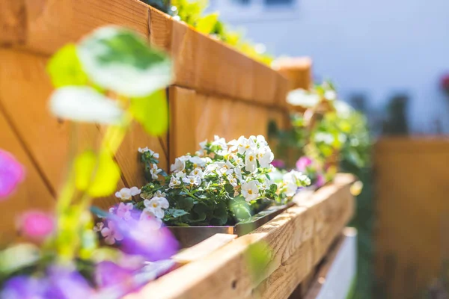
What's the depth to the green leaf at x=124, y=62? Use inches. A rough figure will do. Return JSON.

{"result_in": 16}

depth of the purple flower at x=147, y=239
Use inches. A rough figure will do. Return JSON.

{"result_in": 20}

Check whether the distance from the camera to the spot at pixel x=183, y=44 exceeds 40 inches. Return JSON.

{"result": false}

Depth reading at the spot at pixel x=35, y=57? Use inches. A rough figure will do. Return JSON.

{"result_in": 21}

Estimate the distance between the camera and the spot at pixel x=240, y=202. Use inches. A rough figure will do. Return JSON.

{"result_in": 25}

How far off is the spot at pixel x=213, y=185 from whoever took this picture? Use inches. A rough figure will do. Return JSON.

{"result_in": 25}

